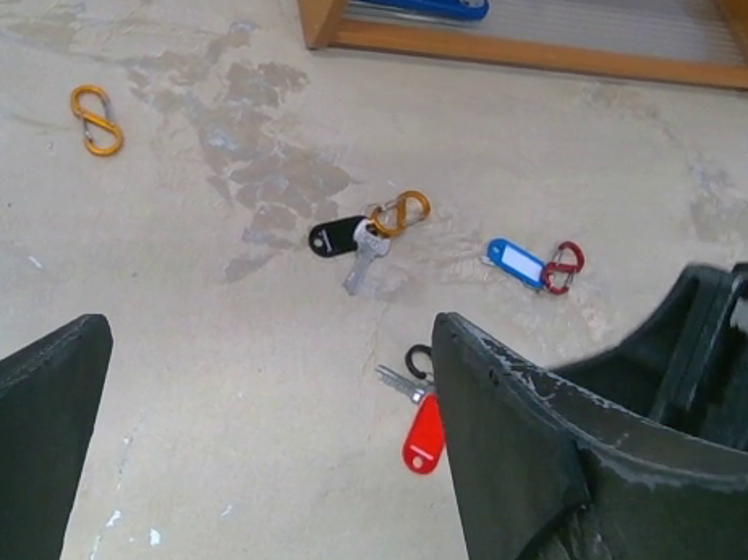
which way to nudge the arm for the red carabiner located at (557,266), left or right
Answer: Right.
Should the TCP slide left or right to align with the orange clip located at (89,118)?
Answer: Left.
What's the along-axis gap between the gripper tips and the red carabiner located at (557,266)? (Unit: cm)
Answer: 19.4 centimeters.
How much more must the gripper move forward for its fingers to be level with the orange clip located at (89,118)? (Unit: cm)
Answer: 22.9 centimeters.
